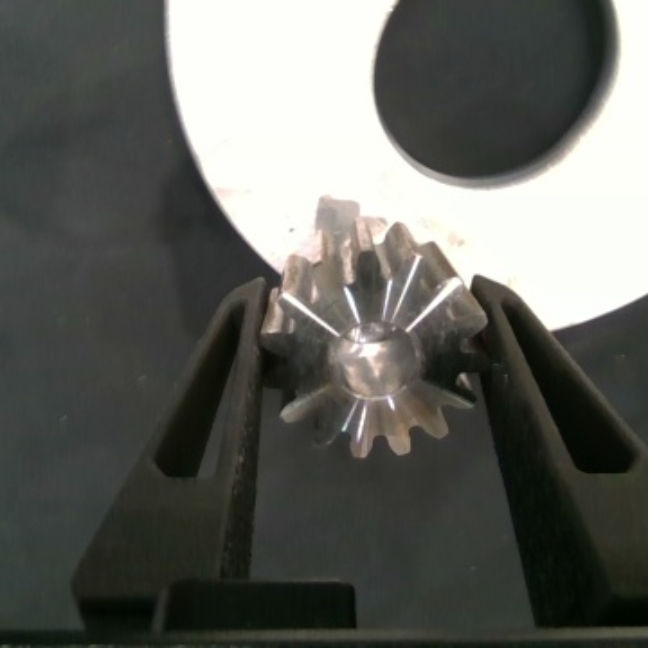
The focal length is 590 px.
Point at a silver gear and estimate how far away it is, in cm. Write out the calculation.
Position in the image: (373, 321)
Endpoints: (273, 292), (465, 381)
Span in pixels = √((465 - 273)² + (381 - 292)²) = 212 px
Real span ≈ 3.9 cm
Depth = focal length × real span / span in pixels = 590 × 3.9 / 212 = 10.9 cm
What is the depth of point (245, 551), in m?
0.084
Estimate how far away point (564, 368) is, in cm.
9.3
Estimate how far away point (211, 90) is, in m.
0.130
